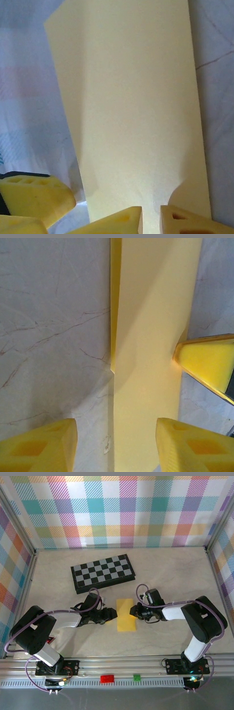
[request] Is the paper near [133, 110] inside 8.9 cm of the manipulator's finger tips? Yes or no?
[reply] Yes.
